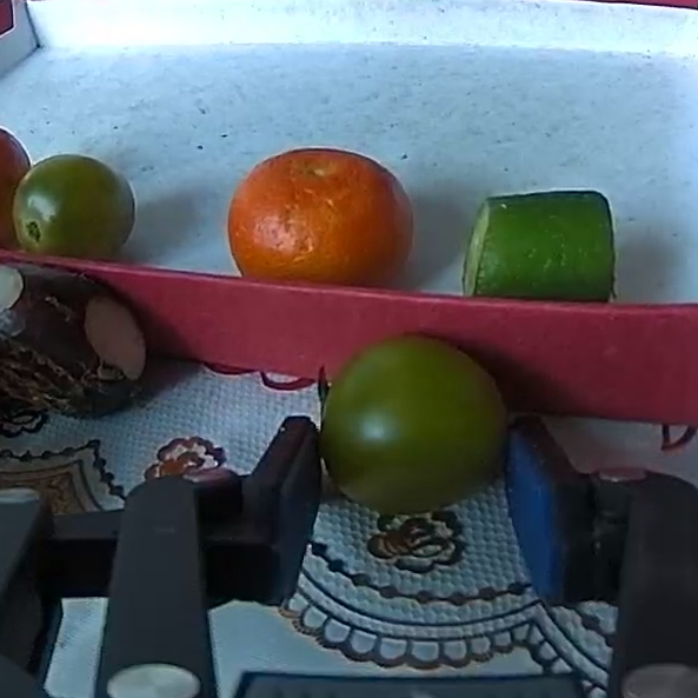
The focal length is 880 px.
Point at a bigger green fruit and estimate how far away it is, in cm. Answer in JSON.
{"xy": [413, 420], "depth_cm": 13.5}
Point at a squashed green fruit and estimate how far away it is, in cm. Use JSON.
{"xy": [73, 207], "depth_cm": 22.5}
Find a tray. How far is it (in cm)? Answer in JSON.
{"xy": [479, 80], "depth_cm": 31.1}
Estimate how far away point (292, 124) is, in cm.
29.9
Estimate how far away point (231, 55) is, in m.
0.354
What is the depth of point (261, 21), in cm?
35.8
